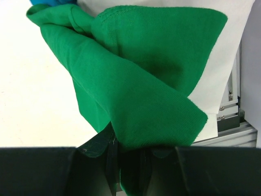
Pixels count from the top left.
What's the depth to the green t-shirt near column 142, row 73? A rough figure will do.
around 106 millimetres

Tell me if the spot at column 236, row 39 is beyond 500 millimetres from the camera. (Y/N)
N

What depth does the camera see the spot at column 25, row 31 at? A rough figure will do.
around 269 millimetres

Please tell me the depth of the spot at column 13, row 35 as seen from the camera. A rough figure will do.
around 272 millimetres

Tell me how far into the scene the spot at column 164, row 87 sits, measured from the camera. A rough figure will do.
around 98 millimetres

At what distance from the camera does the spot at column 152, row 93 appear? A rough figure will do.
around 96 millimetres

